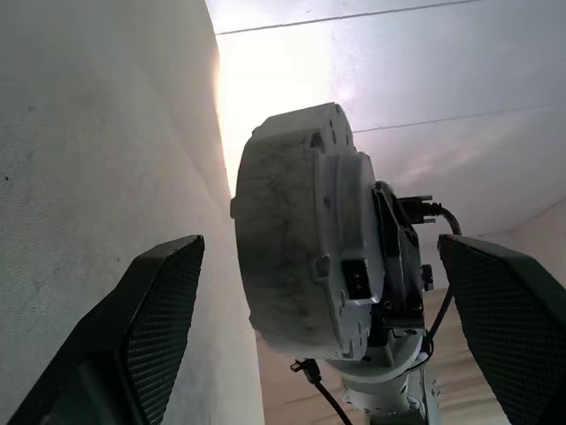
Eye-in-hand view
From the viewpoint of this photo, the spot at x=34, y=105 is 14.8 cm away.
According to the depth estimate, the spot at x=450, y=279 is 9.8 cm from the camera.
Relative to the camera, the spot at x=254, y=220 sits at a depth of 9.1 cm.
